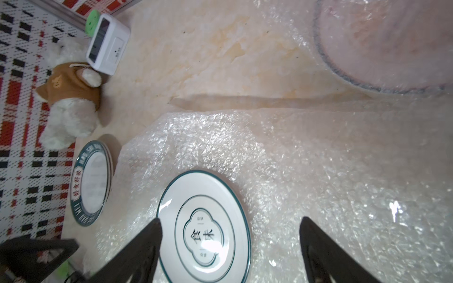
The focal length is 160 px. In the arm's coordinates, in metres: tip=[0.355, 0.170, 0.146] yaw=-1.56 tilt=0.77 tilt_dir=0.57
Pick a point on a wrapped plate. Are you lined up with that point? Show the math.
Wrapped plate: at (380, 48)
Spot straight below the gripper: (273, 197)
Error right in the image ~ 0.126 m
Error up in the image ~ 0.159 m
Image right, in the arm's axes = (cos(yaw), sin(yaw)) = (cos(-1.56), sin(-1.56)) = (0.011, -1.000)
Image up, in the arm's axes = (-sin(yaw), cos(yaw)) = (1.000, 0.011)
Move = error right * image right + error up * image up = 0.126 * (0.011, -1.000) + 0.159 * (1.000, 0.011) = (0.160, -0.124) m
Target = tip + move = (0.355, 0.170) + (0.160, -0.124) = (0.515, 0.046) m
Length of the move = sqrt(0.160**2 + (-0.124)**2) = 0.202 m
Lined up (within 0.02 m)? 0.202 >= 0.02, so no
